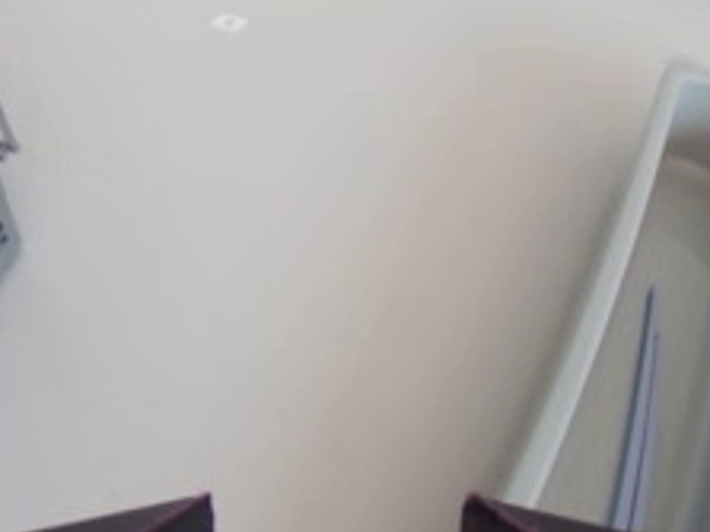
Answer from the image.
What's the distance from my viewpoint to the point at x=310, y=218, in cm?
32.5 cm.
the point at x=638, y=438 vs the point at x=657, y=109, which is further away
The point at x=657, y=109.
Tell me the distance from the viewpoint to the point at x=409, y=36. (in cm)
42.6 cm.
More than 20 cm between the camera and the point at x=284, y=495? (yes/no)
Yes.
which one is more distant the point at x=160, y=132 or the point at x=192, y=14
The point at x=192, y=14.
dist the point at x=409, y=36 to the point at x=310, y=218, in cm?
16.4 cm.
